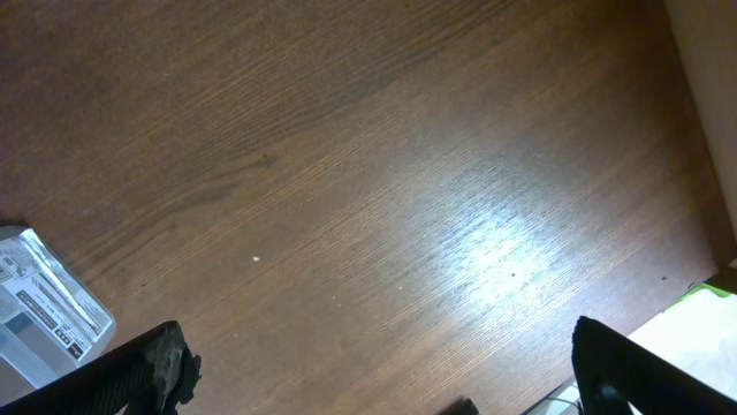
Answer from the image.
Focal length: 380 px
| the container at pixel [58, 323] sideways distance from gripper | 20cm to the left |
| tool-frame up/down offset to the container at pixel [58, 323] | 10cm down |
